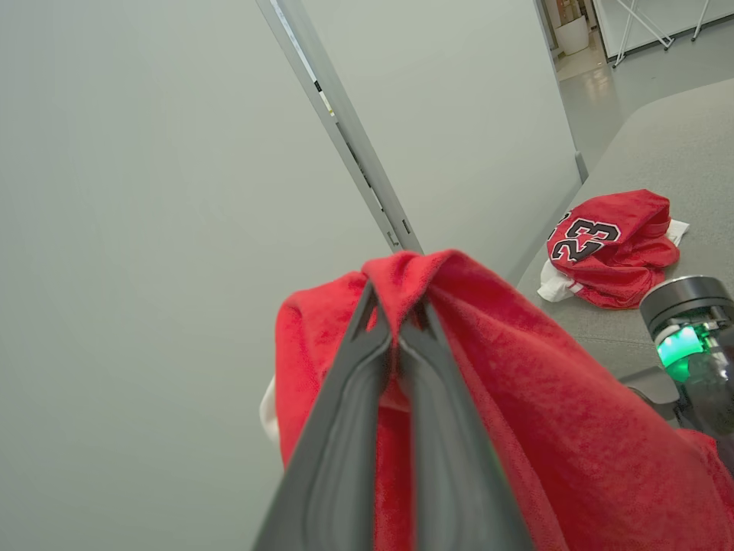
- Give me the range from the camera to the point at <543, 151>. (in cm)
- 123.4 cm
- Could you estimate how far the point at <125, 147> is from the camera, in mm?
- 498 mm
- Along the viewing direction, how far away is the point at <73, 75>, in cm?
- 45.5 cm
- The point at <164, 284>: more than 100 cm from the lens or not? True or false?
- false
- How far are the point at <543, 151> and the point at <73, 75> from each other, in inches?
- 49.5 in
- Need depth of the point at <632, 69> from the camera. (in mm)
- 3069 mm
